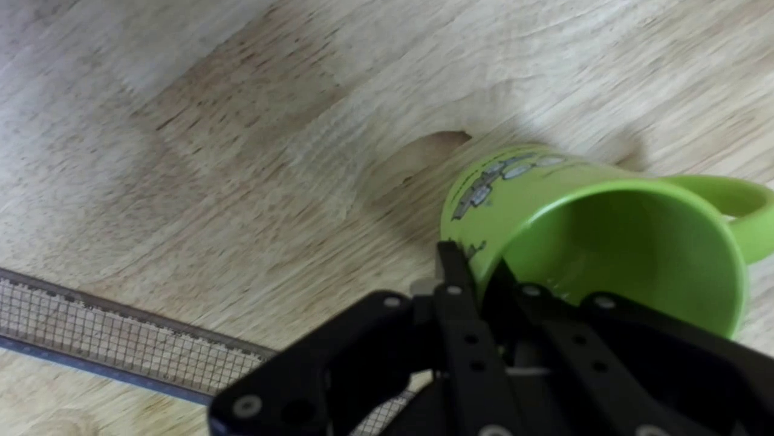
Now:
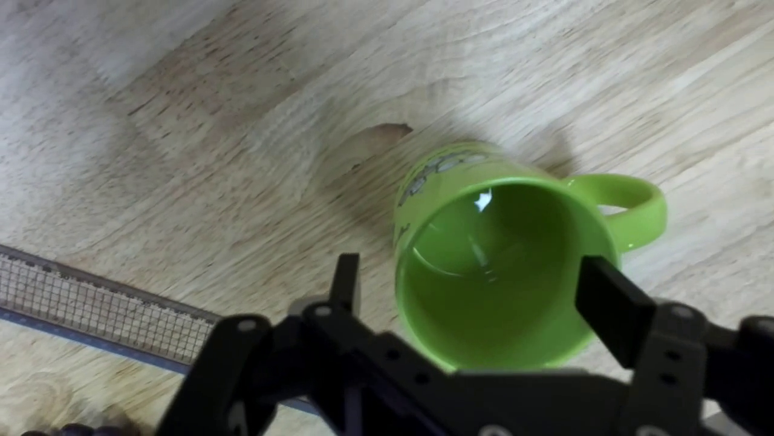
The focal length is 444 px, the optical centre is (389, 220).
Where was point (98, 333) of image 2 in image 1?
[125, 366]
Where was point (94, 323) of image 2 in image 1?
[121, 356]
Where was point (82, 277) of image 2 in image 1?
[108, 306]
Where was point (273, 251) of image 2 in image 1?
[315, 274]
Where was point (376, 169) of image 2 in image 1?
[430, 182]
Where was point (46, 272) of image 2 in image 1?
[68, 302]
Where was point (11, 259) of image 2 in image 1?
[30, 289]
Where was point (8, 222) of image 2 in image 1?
[27, 249]
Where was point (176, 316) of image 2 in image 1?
[210, 346]
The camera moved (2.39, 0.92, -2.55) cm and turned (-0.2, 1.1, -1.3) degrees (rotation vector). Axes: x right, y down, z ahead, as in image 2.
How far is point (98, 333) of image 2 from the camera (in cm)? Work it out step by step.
Match in image 1: (125, 366)
Lens distortion: small
Without the rotation = (125, 366) rotated by (0.2, -1.1, 1.3) degrees = (110, 360)
Shift in y = 360 - 333 = 27 px
Pixels from centre = 360 - 220 = 140 px
Depth = (focal length × move down - pixels from centre × move ahead) / shift = (444 × 0.92 - 140 × (-2.55)) / 27 = (408.48 - (-357)) / 27 = 765.48 / 27 = 28.4 cm
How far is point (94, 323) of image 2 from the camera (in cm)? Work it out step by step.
Match in image 1: (121, 356)
Lens distortion: small
Without the rotation = (121, 356) rotated by (0.2, -1.1, 1.3) degrees = (106, 350)
Shift in y = 350 - 323 = 27 px
Pixels from centre = 350 - 220 = 130 px
Depth = (focal length × move down - pixels from centre × move ahead) / shift = (444 × 0.92 - 130 × (-2.55)) / 27 = (408.48 - (-331.5)) / 27 = 739.98 / 27 = 27.4 cm
